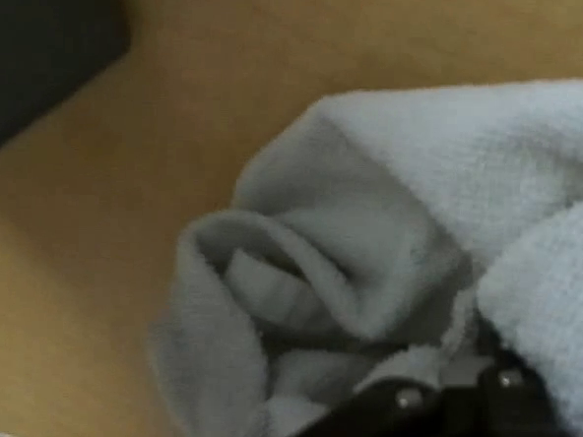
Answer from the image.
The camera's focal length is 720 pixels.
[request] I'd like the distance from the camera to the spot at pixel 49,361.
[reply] 34.4 centimetres
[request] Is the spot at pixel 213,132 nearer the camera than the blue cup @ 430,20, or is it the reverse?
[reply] I can't tell, because I don't see any blue cup.
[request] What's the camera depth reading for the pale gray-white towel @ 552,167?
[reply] 14.1 centimetres
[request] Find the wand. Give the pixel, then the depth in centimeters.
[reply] I don't see the wand anywhere in the frame.
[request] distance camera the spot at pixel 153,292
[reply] 29.8 centimetres
